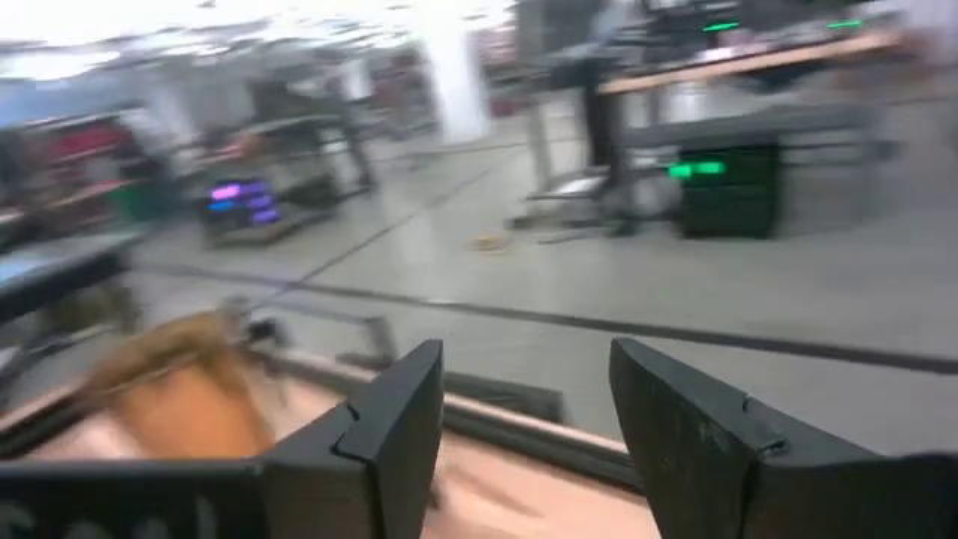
Q: how far sideways is the tumbler at (172,397) from the tool tip
(Unit: cm) Tell me briefly.
A: Should be 19.5 cm to the left.
Q: How far away does the tumbler at (172,397) sit from the point where this was shot (cm)? Tell me briefly.
A: Estimated at 28.9 cm.
Q: Homework: in the wrist camera image, how far above or below the gripper axis is the tumbler at (172,397) (cm)? Answer in a sentence.
A: Move 11.6 cm down.
